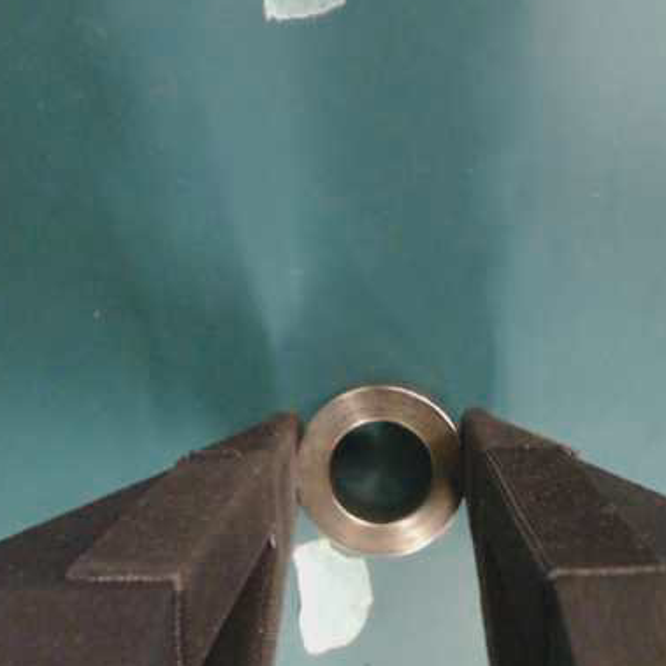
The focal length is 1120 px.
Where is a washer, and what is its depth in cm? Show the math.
Position in the image: (380, 470)
Edges: (379, 385), (379, 554)
Size in pixels = 554 - 385 = 169 px
Physical size: about 2.6 cm
Distance from the camera = focal length * physical size / size in pixels = 1120 * 2.6 / 169 = 17.2 cm
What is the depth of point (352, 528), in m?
0.171
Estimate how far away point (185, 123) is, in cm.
16.0
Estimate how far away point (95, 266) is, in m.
0.163
